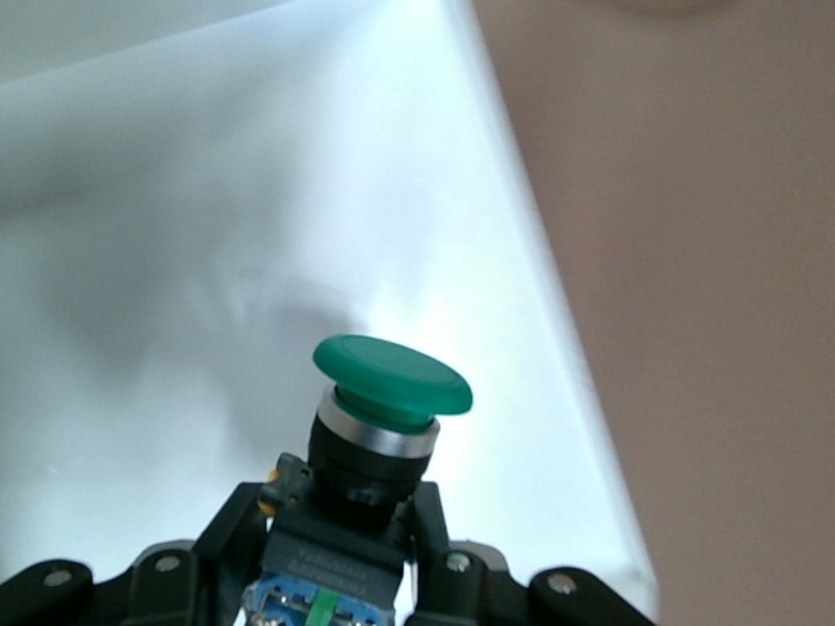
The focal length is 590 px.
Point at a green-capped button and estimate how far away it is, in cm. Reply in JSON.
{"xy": [395, 387], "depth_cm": 13.6}
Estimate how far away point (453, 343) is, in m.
0.278
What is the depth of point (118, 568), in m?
0.256
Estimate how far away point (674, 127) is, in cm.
29.9
